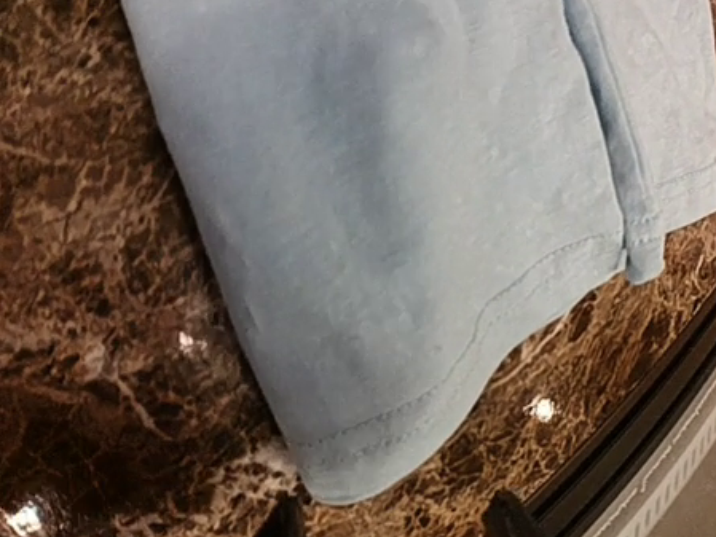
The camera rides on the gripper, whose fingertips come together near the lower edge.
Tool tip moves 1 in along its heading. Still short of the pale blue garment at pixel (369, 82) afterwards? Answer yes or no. Yes
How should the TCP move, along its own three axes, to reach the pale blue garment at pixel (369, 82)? Left: 0.2 in / up: 2.8 in / forward: 1.7 in
